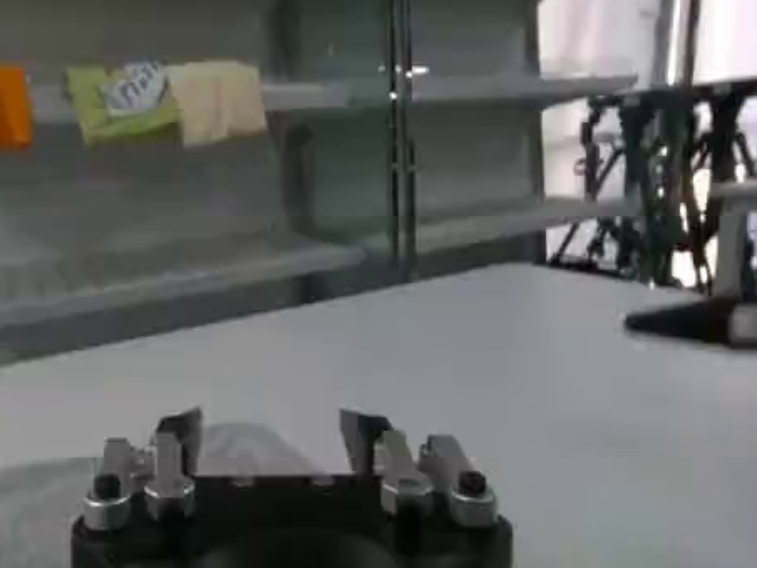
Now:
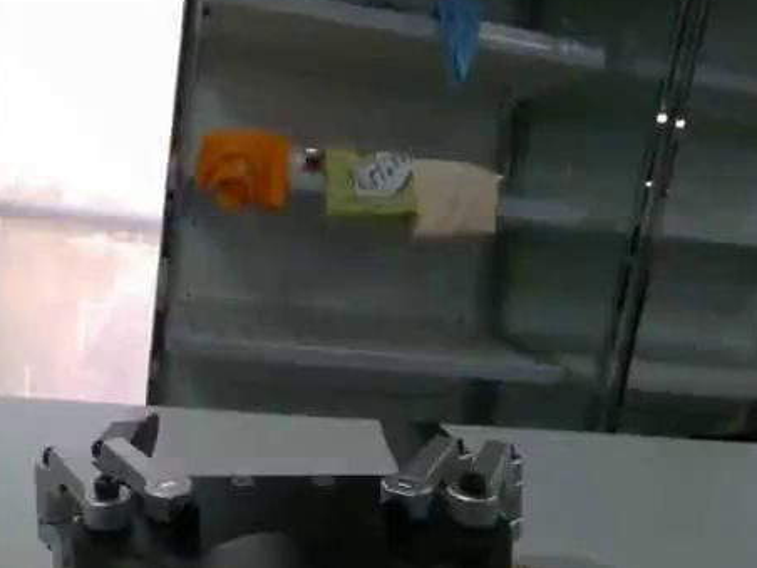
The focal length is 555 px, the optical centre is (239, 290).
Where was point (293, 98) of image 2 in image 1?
[38, 25]
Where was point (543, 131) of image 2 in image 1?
[304, 18]
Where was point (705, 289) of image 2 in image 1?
[480, 145]
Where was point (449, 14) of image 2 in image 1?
out of view
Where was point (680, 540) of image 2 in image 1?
[397, 376]
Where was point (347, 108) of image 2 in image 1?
[101, 26]
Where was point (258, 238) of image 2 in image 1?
[41, 188]
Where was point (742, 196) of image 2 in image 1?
[492, 54]
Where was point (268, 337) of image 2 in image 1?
[64, 290]
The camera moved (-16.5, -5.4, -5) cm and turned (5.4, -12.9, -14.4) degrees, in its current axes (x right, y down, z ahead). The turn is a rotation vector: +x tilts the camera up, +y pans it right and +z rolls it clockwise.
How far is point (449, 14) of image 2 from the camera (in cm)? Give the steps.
In image 1: out of view, so can't triangulate
Estimated depth ≈ 114.1 cm
